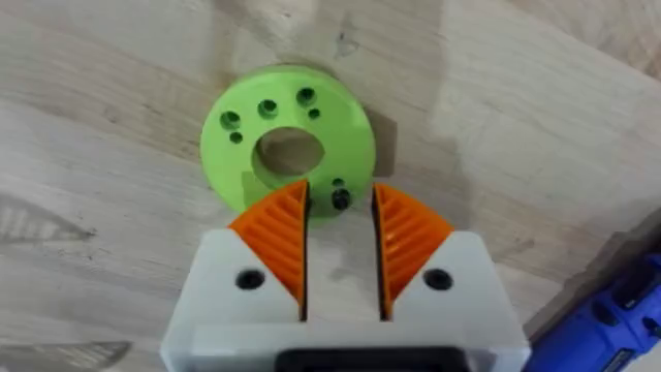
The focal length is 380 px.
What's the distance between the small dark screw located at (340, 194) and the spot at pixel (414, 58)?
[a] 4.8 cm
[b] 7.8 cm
[b] 7.8 cm
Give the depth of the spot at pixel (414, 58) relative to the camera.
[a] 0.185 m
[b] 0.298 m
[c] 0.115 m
[a] 0.185 m
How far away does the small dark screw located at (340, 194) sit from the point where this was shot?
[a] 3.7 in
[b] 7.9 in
[b] 7.9 in
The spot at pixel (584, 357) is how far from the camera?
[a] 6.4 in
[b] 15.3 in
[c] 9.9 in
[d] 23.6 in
[c] 9.9 in
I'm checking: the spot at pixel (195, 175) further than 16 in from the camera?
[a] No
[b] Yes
[a] No
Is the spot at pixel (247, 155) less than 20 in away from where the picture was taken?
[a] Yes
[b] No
[a] Yes
